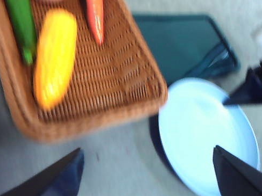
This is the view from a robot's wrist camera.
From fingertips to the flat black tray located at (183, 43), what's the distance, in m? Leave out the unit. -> 0.426
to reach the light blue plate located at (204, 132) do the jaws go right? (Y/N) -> Y
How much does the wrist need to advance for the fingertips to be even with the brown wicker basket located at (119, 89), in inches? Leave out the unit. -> 10.0
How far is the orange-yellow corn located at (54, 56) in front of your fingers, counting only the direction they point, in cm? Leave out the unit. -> 19.4
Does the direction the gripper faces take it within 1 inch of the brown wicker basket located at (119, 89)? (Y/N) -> N
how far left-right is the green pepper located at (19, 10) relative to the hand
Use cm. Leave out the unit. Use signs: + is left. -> +17.7
